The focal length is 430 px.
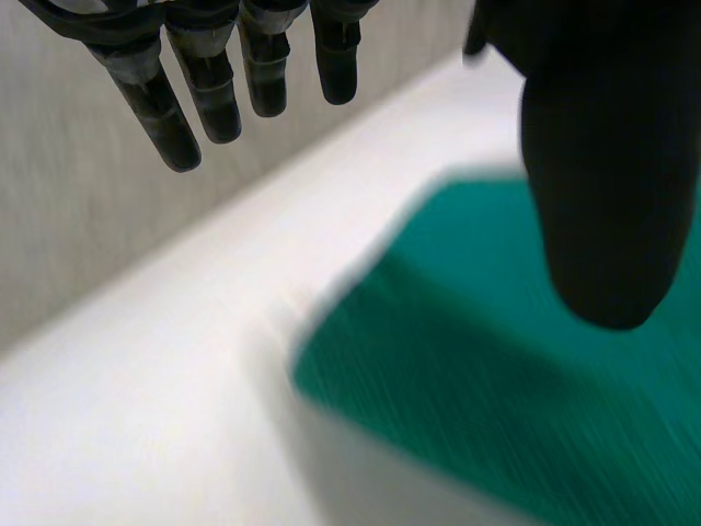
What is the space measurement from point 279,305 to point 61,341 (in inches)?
13.75

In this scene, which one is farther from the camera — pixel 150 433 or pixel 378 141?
pixel 378 141

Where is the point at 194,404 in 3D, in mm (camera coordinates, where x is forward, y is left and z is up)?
(283, 104, -91)

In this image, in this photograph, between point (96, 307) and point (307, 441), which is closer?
point (307, 441)

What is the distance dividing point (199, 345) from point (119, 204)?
0.365 metres

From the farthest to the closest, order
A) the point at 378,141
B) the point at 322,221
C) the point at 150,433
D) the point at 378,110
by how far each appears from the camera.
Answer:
the point at 378,110
the point at 378,141
the point at 322,221
the point at 150,433

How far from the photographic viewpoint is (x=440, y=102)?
0.573 m

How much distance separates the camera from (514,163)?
13.58 inches

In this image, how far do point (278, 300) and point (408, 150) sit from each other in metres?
0.238

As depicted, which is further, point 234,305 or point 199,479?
point 234,305

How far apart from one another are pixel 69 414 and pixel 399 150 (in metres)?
0.407

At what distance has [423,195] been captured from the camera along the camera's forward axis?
0.370m

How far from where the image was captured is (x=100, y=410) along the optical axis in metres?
0.332

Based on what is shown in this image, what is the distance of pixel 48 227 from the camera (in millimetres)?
572

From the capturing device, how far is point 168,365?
340 millimetres

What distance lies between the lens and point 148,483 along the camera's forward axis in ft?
0.796

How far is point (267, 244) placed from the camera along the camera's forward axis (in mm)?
448

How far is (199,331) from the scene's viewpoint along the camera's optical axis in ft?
1.189

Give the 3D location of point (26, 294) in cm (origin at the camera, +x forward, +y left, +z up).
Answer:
(58.0, 44.2, -3.8)

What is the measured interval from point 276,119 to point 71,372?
1.468 ft

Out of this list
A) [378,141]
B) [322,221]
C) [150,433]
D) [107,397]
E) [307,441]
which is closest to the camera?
[307,441]

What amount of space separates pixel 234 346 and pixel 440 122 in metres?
0.352

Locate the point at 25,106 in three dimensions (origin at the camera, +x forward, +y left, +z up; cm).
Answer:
(52.7, 40.3, 19.8)
